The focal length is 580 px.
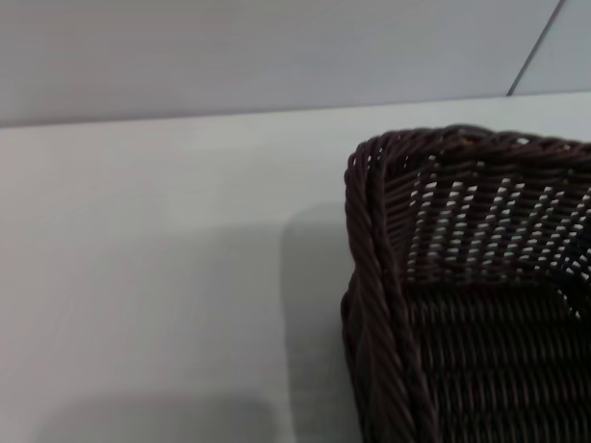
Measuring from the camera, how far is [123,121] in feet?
1.54

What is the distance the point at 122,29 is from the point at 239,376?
242 millimetres

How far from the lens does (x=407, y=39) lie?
45.5 centimetres

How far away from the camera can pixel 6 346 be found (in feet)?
1.15

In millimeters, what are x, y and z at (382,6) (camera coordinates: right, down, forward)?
(62, -154, 425)

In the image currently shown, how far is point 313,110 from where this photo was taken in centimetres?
50.1

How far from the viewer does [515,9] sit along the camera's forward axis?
0.45m

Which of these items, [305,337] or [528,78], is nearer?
[305,337]

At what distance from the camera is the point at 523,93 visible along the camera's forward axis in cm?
53.2

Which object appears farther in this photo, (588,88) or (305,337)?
(588,88)

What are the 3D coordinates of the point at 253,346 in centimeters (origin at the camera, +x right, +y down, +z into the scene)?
(-2.6, 7.9, 36.8)

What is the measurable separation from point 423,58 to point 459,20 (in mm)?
39

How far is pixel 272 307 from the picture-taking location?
0.39 meters

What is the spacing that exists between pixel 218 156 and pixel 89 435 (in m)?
0.23

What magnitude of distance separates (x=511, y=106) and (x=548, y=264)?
0.633 ft

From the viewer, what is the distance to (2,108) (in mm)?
432
